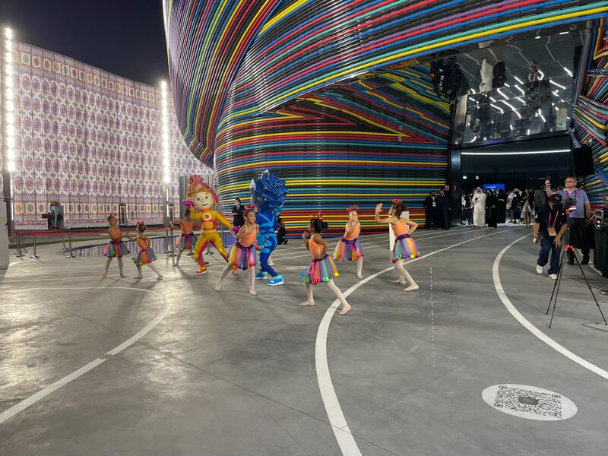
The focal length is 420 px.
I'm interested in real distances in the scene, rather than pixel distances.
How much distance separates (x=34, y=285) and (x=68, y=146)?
24646mm

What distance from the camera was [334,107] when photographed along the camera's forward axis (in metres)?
17.0

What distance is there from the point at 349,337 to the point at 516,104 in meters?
18.2

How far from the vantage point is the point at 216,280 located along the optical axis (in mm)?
9266

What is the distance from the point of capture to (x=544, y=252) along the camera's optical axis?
8.96 m

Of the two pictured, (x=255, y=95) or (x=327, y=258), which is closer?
(x=327, y=258)

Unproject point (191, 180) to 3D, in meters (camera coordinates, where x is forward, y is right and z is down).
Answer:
(11.45, -3.05, -1.29)

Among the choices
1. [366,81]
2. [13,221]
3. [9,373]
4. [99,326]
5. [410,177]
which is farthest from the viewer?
[13,221]

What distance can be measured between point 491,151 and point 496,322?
31.9 metres

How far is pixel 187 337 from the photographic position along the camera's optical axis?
16.3 feet

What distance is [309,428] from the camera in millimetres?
2828

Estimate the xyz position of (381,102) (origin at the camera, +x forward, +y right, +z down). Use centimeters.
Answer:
(1705, 316, -507)

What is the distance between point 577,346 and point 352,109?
1420 cm

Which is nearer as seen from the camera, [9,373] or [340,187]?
[9,373]

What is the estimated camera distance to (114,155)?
33062 millimetres

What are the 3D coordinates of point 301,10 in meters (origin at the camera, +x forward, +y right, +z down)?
(13.17, -0.08, -6.83)

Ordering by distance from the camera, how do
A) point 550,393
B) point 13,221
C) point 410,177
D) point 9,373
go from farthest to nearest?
point 13,221
point 410,177
point 9,373
point 550,393

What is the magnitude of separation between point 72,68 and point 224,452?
34726mm

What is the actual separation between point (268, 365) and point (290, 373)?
11.4 inches

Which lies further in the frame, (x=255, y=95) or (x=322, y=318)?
(x=255, y=95)

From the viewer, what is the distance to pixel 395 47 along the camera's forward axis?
10.8 m

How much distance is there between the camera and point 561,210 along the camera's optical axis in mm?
7844

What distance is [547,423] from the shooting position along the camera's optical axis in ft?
9.37
